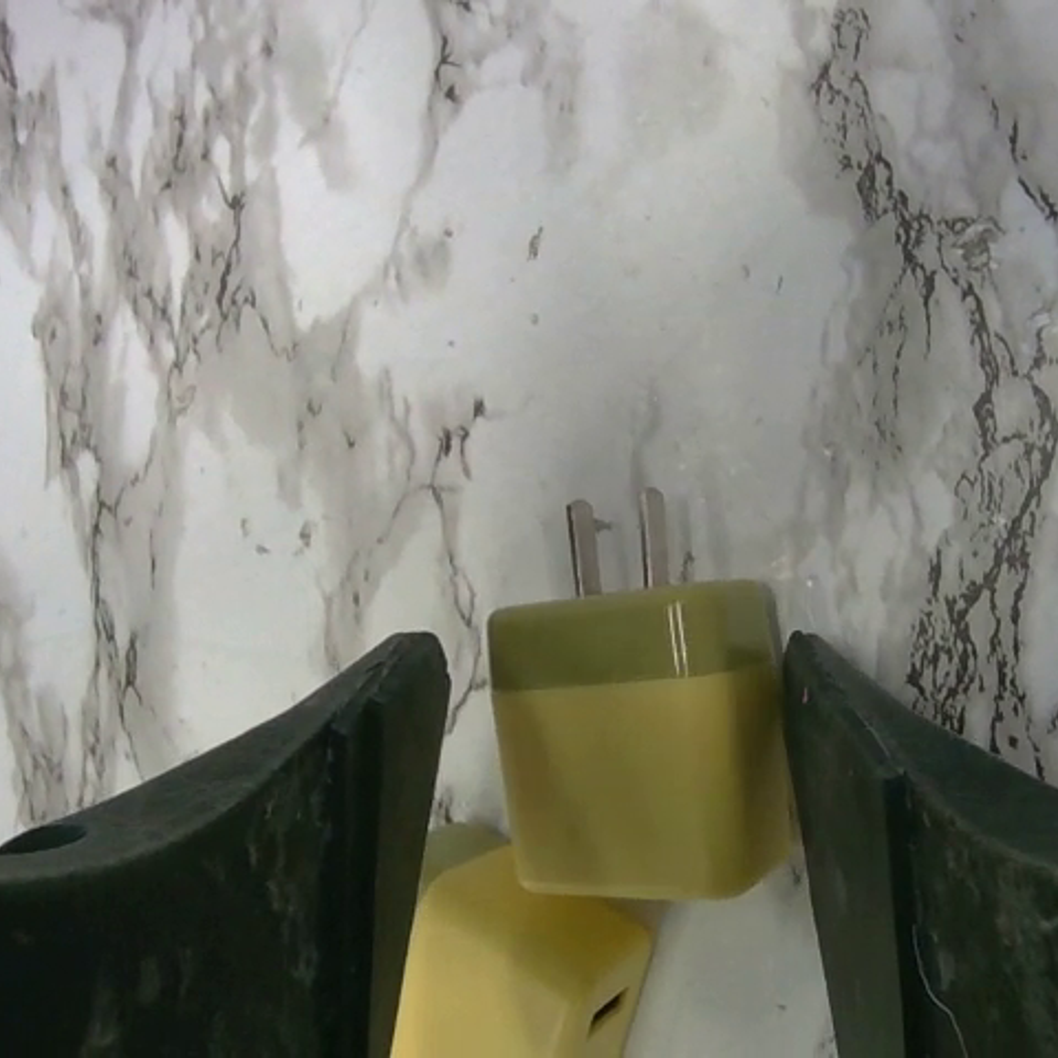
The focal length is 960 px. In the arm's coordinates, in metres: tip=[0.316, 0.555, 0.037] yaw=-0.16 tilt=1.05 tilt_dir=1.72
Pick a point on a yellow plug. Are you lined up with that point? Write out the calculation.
Yellow plug: at (635, 682)
Where the gripper would land if it went straight down: (610, 655)
Error right in the picture: about 0.009 m
Error up in the picture: about -0.004 m
Picture right, in the arm's axes = (cos(yaw), sin(yaw)) = (cos(-0.16), sin(-0.16)) = (0.987, -0.159)
Picture up, in the arm's axes = (-sin(yaw), cos(yaw)) = (0.159, 0.987)
Move = error right * picture right + error up * picture up = 0.009 * (0.987, -0.159) + (-0.004) * (0.159, 0.987) = (0.008, -0.005) m
Target = tip + move = (0.316, 0.555) + (0.008, -0.005) = (0.324, 0.550) m
Length of the move = sqrt(0.008^2 + (-0.005)^2) = 0.009 m
Lined up (within 0.02 m)? 0.009 < 0.02, so yes
